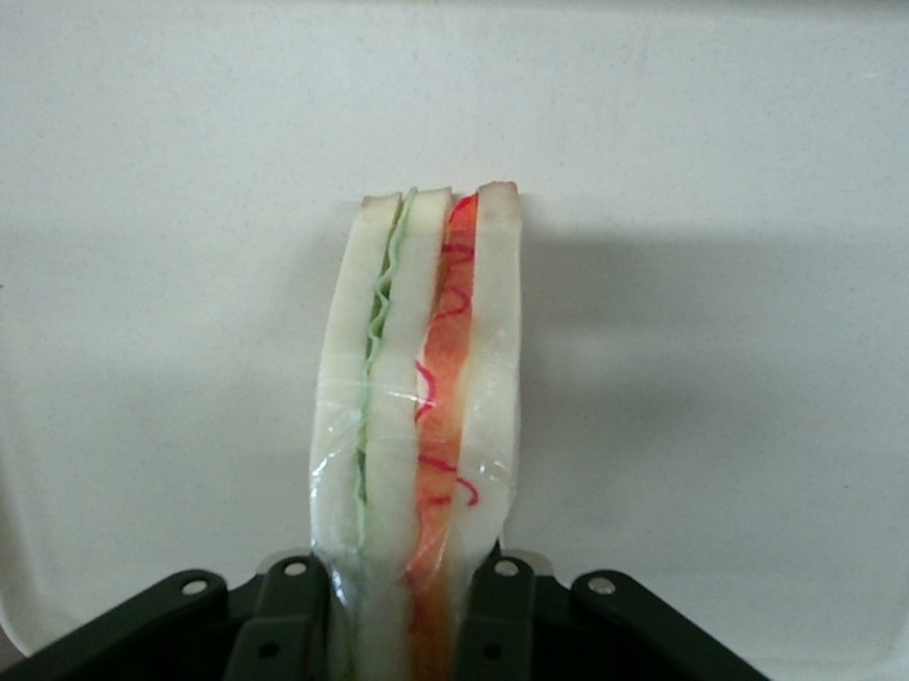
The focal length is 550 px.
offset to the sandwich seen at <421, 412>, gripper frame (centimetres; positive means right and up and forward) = [0.3, 4.3, -2.9]
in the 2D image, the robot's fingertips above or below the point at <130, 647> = above
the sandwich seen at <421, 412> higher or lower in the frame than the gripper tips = higher
